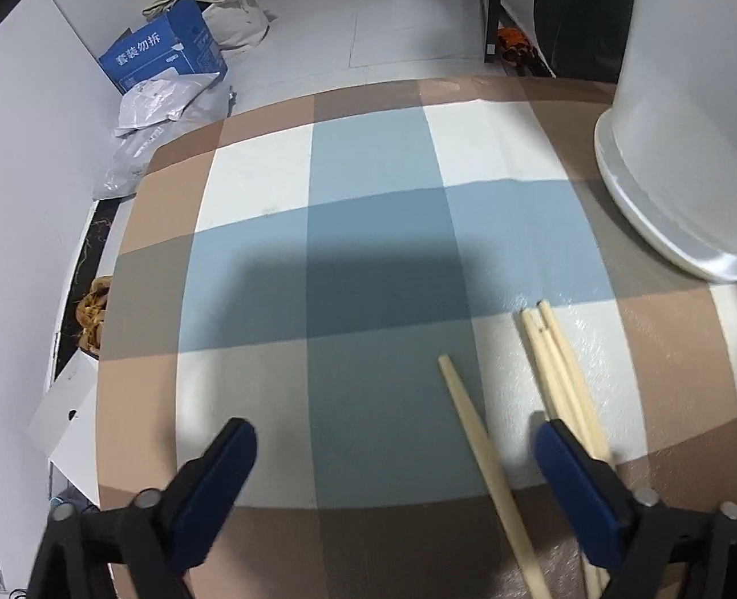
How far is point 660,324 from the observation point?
0.109 m

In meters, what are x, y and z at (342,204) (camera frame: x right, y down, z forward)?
(-0.012, -0.043, 0.156)

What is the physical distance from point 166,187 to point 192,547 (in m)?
0.200

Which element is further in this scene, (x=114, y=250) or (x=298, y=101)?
(x=114, y=250)

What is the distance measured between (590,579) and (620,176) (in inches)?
6.50

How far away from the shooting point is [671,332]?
0.351 ft

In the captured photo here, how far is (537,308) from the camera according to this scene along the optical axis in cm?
12.3

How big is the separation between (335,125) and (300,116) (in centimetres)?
2.8

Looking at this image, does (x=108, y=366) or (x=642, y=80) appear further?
(x=108, y=366)

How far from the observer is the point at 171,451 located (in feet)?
0.409

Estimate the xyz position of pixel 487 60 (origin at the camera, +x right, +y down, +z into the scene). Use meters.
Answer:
(0.321, -0.697, 0.797)

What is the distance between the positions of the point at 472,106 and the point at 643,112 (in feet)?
0.327

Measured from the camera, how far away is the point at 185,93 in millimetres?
777

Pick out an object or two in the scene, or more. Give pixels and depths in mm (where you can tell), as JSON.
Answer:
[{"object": "checked tablecloth", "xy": [338, 258], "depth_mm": 145}, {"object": "holder", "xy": [704, 128]}, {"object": "blue cardboard box", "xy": [162, 54]}]

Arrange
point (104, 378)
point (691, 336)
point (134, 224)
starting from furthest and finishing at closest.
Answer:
point (134, 224) → point (104, 378) → point (691, 336)

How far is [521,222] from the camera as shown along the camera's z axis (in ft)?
0.453

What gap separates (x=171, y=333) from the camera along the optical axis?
14.6 cm

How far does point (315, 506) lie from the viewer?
10.9 cm
